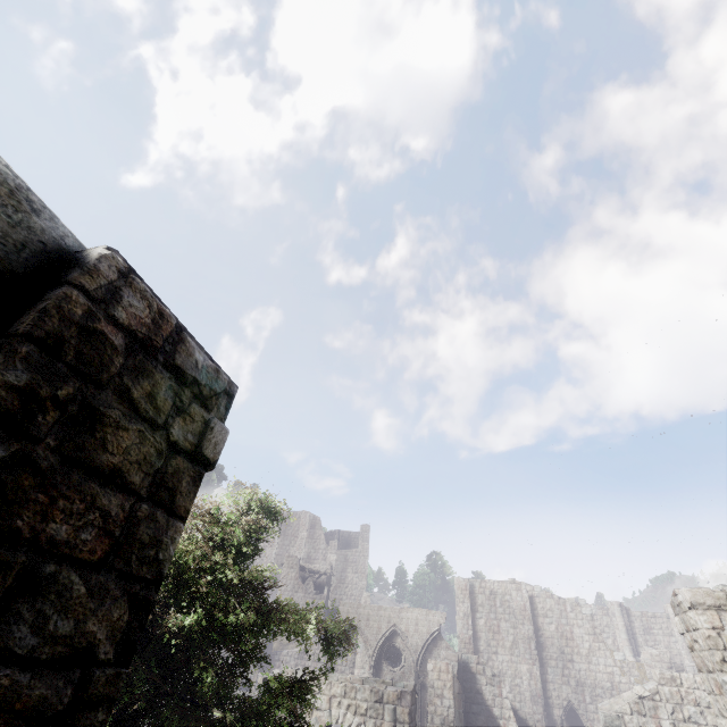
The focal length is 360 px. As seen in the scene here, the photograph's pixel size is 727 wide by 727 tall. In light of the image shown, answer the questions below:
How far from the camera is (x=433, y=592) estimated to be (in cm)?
6669

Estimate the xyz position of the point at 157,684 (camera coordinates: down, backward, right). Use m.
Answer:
(5.62, -6.37, -3.61)

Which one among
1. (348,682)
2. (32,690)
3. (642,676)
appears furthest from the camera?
(642,676)

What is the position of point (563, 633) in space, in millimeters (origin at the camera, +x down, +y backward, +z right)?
(22405, -30188, 16650)

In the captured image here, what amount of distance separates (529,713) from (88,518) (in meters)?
39.4

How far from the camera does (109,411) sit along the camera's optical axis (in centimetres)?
177

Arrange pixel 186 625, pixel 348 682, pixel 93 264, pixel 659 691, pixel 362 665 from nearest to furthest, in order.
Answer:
pixel 93 264, pixel 186 625, pixel 659 691, pixel 348 682, pixel 362 665

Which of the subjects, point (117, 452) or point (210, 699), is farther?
point (210, 699)

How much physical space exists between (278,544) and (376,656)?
28.1 m

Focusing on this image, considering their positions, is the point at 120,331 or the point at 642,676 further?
the point at 642,676

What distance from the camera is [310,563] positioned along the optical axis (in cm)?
5512

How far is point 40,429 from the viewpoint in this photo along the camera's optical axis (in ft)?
4.86

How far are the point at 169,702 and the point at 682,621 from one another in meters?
11.7

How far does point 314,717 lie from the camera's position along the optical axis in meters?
16.0

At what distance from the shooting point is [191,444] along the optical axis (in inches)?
89.4

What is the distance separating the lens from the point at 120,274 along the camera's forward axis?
1.91m

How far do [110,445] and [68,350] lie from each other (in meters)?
0.49

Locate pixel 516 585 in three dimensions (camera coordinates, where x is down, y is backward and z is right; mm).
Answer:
(20237, -33125, 13923)

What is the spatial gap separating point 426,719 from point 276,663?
13389mm

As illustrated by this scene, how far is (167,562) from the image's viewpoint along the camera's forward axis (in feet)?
6.59

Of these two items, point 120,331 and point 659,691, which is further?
point 659,691

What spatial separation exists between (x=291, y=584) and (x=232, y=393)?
167 feet

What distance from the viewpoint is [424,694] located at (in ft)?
100
